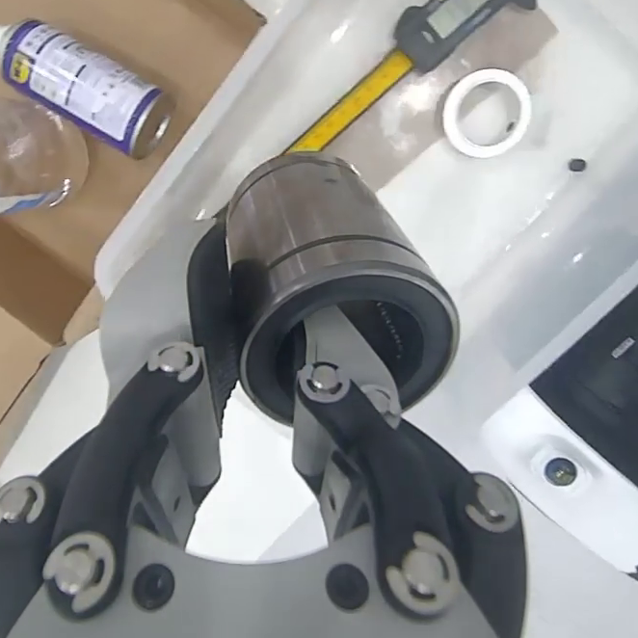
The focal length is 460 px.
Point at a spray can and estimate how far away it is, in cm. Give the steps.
Position in the image: (77, 84)
Endpoints: (56, 113), (94, 50)
Span in pixels = sqrt((94 - 56)**2 + (113 - 50)**2) = 74 px
True span ~ 4.2 cm
Depth = focal length * true span / span in pixels = 460 * 4.2 / 74 = 26.1 cm
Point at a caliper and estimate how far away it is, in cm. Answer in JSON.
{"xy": [461, 7], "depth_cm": 24.7}
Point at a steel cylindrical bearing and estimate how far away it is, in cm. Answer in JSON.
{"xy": [332, 281], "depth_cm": 10.7}
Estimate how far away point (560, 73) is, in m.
0.263
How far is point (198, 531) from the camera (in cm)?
37.4
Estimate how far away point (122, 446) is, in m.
0.079
